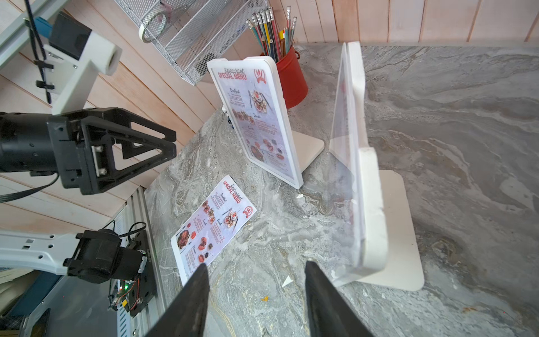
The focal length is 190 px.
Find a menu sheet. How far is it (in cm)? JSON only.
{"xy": [244, 83], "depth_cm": 28.0}
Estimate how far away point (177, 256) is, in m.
0.44
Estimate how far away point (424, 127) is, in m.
0.30
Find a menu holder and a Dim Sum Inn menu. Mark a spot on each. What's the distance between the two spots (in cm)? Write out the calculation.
Menu holder: at (278, 149), depth ≈ 32.3 cm
Dim Sum Inn menu: at (227, 209), depth ≈ 42.9 cm
Gap in the image plane ≈ 15.9 cm
Depth gap = 42.9 − 32.3 = 10.6 cm
Distance = √(gap in the image plane² + depth gap²) = √(15.9² + 10.6²) = 19.1 cm
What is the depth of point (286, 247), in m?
0.32
